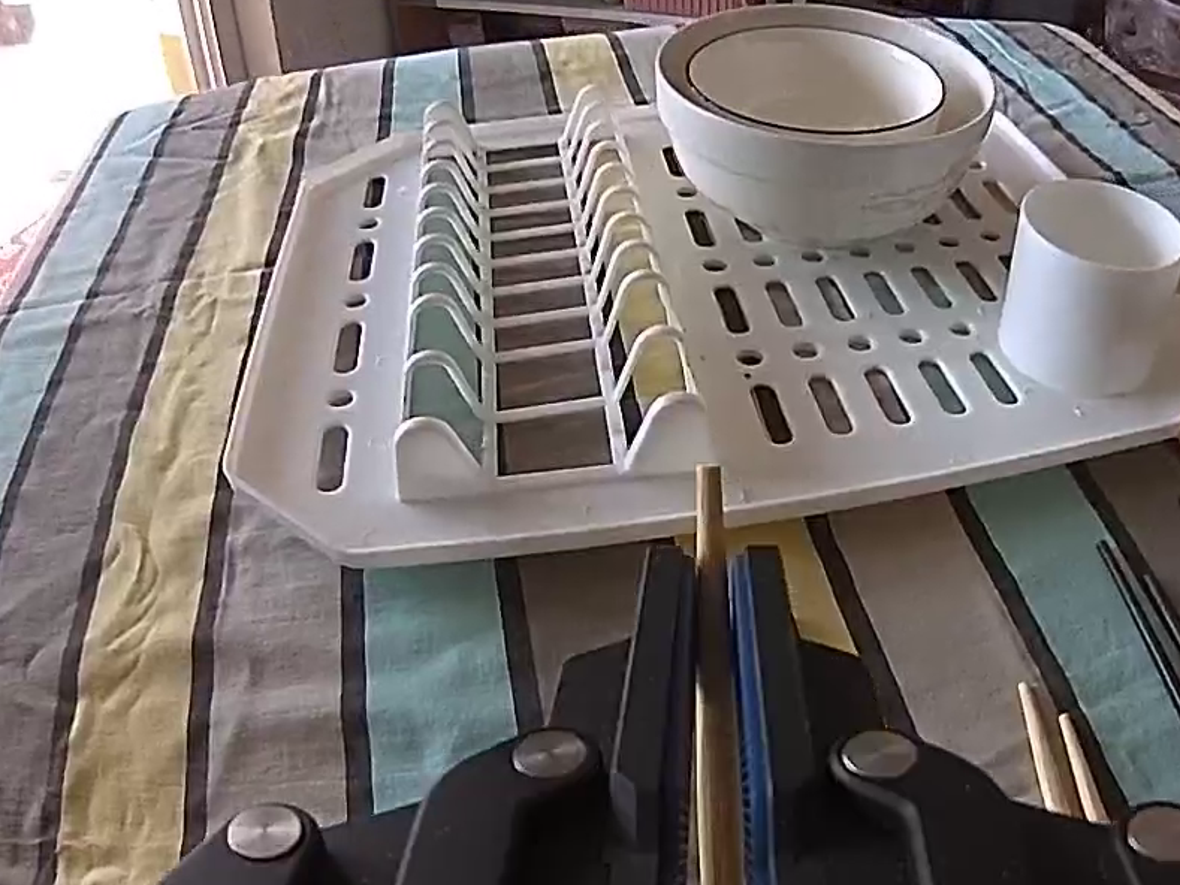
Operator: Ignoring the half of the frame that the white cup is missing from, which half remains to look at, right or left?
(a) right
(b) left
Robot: a
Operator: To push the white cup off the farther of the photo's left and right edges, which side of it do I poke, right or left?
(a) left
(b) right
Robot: b
